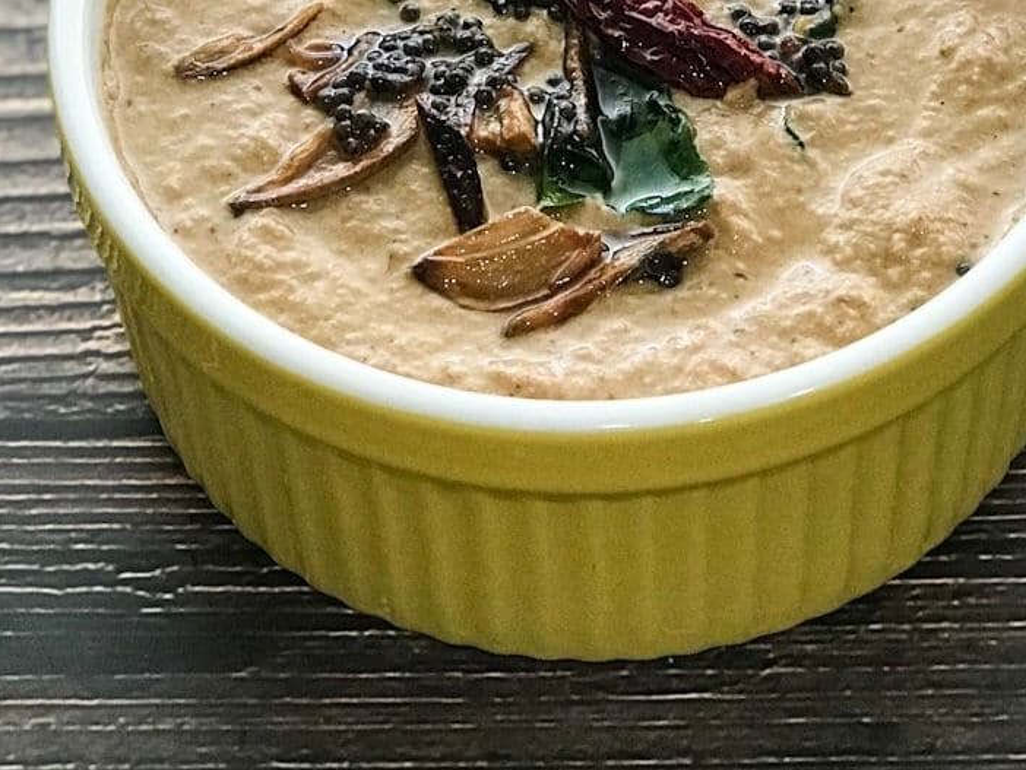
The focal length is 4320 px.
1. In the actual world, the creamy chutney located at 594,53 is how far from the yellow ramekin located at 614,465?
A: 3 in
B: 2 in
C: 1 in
B
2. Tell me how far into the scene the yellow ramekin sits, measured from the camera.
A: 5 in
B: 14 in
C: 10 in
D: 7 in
B
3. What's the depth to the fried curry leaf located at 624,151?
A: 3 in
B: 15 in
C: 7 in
B
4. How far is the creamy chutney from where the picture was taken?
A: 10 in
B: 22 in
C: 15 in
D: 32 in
C
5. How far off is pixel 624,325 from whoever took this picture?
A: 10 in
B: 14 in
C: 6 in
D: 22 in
B
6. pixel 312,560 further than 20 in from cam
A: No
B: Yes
A
